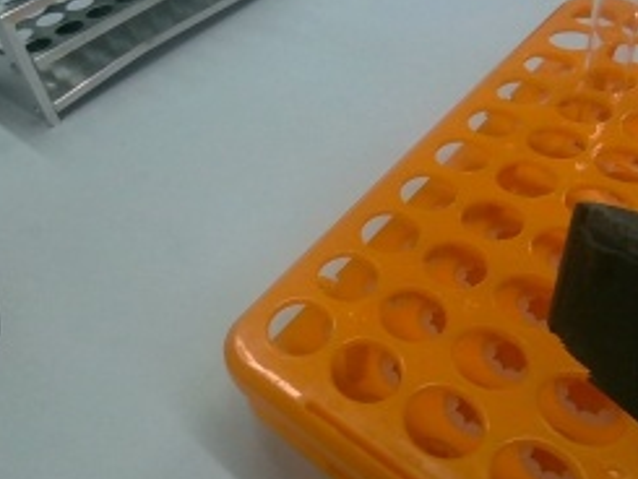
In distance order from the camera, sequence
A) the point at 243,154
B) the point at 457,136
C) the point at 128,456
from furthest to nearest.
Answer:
the point at 243,154
the point at 457,136
the point at 128,456

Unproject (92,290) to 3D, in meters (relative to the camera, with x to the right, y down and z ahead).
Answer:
(-0.100, 0.023, 0.238)

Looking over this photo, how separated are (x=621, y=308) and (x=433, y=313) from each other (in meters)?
0.087

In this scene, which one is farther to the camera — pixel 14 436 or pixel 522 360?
pixel 14 436

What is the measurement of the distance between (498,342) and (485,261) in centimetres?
2.6

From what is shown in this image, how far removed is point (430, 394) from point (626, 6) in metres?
0.154

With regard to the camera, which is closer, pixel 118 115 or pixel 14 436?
pixel 14 436

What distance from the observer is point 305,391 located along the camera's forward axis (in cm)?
14.9

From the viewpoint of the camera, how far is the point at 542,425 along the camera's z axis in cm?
14.1

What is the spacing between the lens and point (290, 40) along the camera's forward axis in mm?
372

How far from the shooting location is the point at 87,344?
0.720 ft

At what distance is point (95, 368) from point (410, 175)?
13.9cm

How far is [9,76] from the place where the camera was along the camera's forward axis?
1.070 ft

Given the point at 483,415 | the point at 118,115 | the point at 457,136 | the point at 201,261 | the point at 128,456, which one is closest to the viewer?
the point at 483,415

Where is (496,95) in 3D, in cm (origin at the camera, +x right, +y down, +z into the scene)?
(6.7, -5.6, 22.9)

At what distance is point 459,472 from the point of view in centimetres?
13.4

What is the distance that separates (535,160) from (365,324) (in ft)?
0.287

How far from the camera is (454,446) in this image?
0.141 m

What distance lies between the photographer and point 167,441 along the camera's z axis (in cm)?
19.1

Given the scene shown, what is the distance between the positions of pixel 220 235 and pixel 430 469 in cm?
15.1

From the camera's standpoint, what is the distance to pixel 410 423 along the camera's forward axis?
14.4cm

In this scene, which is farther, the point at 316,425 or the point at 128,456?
the point at 128,456

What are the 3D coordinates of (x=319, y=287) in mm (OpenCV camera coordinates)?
(-1, 14, 172)
